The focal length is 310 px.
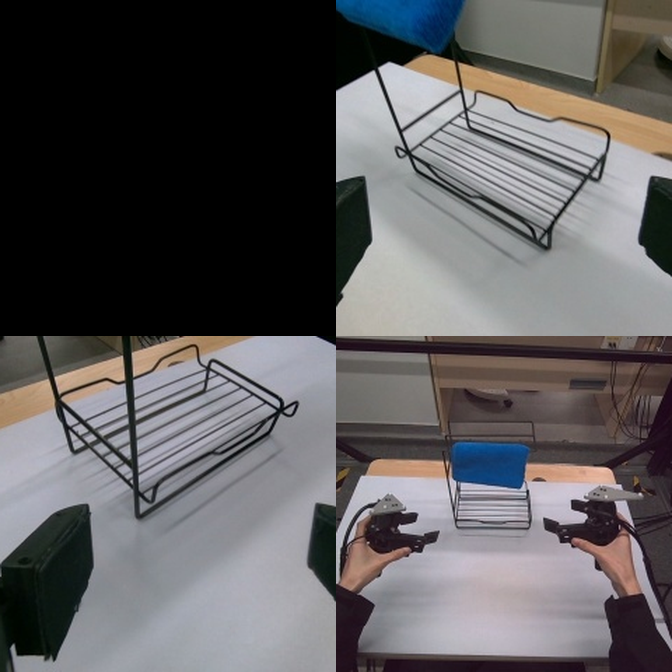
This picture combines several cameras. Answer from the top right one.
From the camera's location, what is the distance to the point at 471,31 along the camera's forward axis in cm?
181.0

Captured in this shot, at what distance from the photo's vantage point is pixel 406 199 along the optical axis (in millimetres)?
353

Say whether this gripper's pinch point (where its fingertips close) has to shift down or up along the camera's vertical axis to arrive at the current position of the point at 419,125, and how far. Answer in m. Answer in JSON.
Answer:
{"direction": "up", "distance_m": 0.072}

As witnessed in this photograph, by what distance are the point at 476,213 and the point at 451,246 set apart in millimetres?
47

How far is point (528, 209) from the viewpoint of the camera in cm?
33.0

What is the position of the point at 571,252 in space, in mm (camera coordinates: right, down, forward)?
(63, 79, 291)

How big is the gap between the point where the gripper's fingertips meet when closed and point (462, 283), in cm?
19.3

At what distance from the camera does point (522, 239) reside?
0.303 metres

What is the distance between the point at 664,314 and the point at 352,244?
0.256 m

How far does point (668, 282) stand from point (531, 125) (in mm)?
250

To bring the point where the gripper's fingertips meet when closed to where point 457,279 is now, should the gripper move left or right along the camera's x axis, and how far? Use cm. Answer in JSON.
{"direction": "left", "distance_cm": 4.2}

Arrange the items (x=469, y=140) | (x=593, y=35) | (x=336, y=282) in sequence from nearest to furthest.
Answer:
(x=336, y=282)
(x=469, y=140)
(x=593, y=35)

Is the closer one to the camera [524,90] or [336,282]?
[336,282]

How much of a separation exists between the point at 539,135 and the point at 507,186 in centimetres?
10.1

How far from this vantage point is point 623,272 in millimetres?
275

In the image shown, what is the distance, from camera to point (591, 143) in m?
0.397

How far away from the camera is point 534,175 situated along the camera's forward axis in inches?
14.37

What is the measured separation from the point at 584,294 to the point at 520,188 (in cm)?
13.2

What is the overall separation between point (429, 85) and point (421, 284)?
378 millimetres

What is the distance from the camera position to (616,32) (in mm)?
1438

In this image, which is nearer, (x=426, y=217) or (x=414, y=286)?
(x=414, y=286)

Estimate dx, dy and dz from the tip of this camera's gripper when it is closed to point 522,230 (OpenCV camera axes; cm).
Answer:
(2.0, 5.7, 19.9)

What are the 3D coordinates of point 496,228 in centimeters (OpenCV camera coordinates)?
(-0.9, 6.3, 31.5)

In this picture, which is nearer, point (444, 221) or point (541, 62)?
point (444, 221)

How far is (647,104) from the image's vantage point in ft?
4.859

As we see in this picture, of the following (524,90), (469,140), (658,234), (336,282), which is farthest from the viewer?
(524,90)

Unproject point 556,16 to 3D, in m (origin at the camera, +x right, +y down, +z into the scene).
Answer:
(0.240, -0.706, 1.435)
